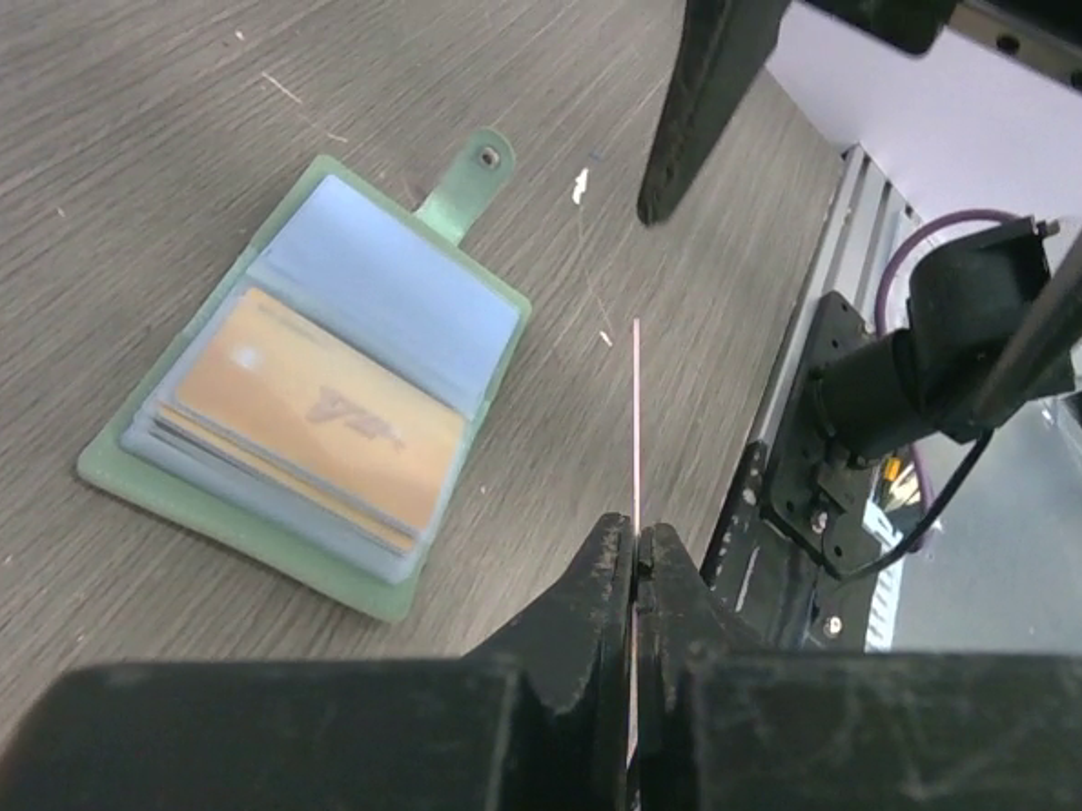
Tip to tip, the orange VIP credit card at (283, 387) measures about 8.5 centimetres.
